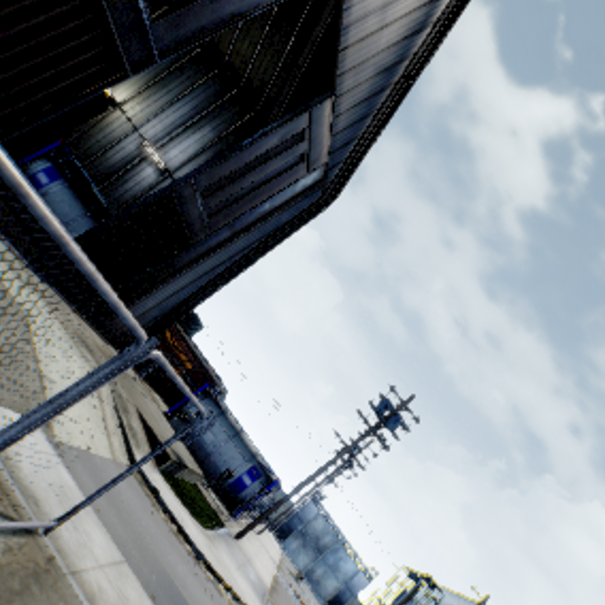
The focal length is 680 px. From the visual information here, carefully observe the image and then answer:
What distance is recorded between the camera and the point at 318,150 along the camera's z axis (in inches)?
990

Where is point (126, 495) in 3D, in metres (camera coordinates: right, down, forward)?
(-3.66, 4.09, 16.05)

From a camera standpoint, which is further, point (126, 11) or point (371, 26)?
point (371, 26)

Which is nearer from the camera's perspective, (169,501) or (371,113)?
(169,501)

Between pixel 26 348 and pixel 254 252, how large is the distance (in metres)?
17.8

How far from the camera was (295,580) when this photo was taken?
59.6m

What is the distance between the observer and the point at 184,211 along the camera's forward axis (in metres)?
22.9

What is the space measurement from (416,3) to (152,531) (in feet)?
54.6

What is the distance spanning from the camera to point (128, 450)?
62.8ft

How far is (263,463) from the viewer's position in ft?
131

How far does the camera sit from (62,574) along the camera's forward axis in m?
8.32

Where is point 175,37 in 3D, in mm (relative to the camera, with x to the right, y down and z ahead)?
(-2754, -6044, 15498)

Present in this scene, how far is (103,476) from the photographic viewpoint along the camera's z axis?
1507cm

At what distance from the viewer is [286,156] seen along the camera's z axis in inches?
945

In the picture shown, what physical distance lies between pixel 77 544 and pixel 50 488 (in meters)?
0.92

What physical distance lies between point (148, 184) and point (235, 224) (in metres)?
7.22

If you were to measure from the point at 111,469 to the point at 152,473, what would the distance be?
12.9 ft

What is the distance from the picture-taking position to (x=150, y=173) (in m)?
32.0

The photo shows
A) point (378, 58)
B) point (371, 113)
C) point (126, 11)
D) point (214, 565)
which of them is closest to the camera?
point (126, 11)

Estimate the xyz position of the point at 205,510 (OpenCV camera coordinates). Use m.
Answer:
(-3.47, 7.84, 27.98)

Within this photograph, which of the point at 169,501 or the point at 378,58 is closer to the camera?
the point at 169,501

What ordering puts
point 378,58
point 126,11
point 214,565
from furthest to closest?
point 378,58
point 214,565
point 126,11

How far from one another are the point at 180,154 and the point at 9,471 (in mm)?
24753
